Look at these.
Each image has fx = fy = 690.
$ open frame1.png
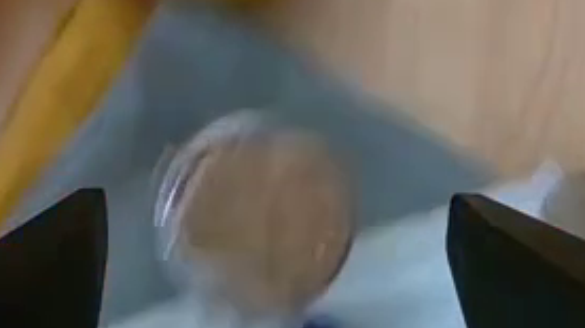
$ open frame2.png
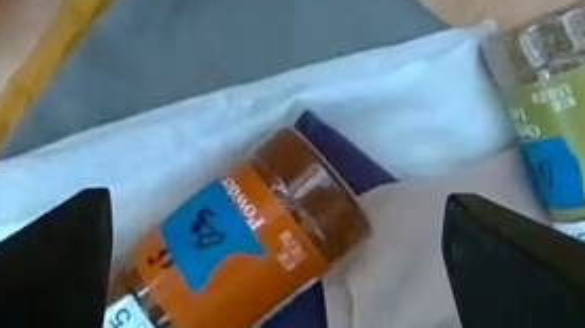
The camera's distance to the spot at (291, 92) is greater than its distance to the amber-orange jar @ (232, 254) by 1.5 inches.
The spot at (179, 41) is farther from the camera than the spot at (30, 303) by 6.4 inches.
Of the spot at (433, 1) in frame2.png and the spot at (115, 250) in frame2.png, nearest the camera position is the spot at (115, 250) in frame2.png.
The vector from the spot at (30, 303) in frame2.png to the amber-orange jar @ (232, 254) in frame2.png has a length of 5.2 inches.
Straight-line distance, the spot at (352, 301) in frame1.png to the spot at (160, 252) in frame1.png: 1.9 inches.
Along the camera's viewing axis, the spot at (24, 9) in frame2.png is 9.1 inches out.
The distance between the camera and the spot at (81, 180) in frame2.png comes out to 8.6 inches.
